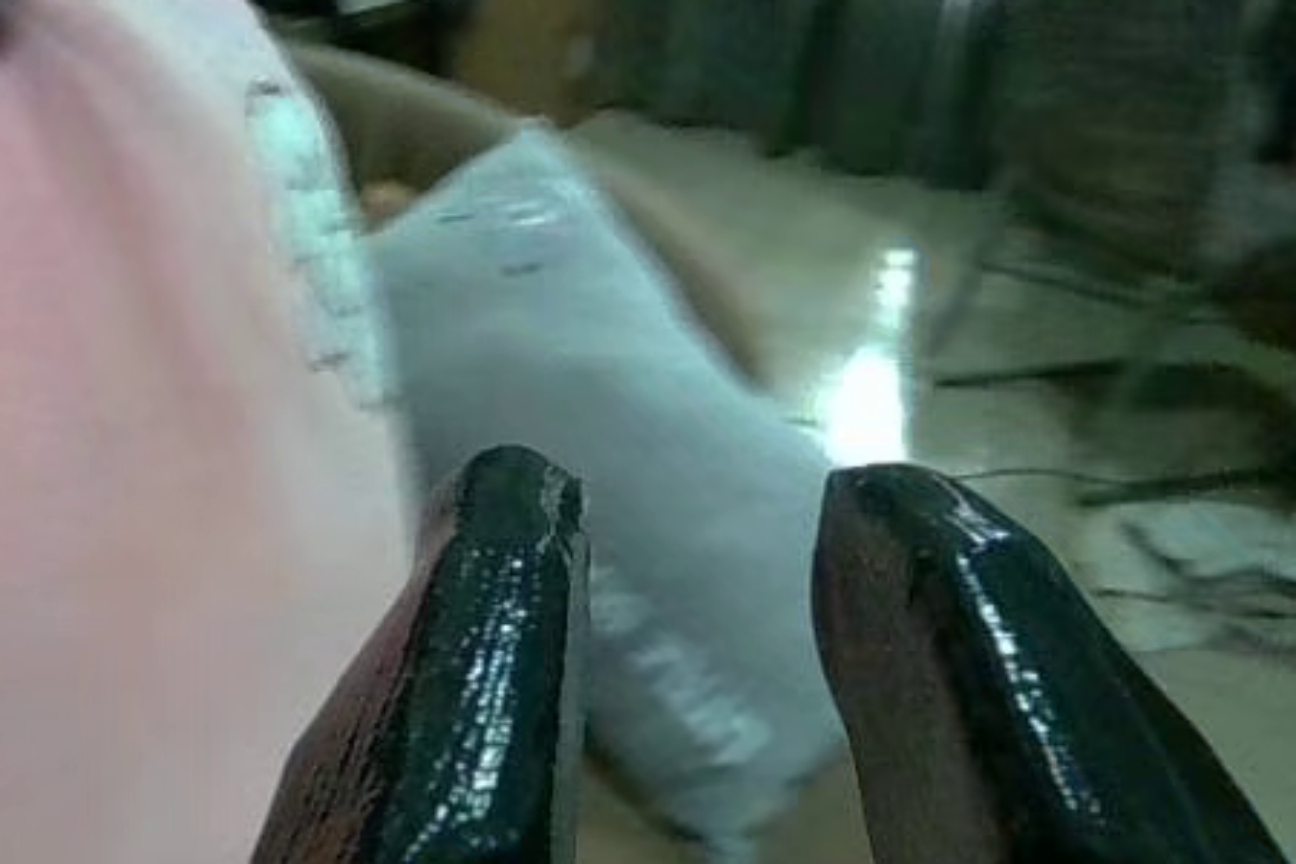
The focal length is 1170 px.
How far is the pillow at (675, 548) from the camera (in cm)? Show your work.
Physical size ≈ 38.6 cm
Endpoints: (447, 181), (814, 770)
Size in the image = sqrt((814 - 447)^2 + (770 - 181)^2) = 694 px
Distance = focal length * physical size / size in the image = 1170 * 38.6 / 694 = 65.1 cm
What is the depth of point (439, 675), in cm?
6.6
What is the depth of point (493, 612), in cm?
7.1
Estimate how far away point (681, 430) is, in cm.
60.5
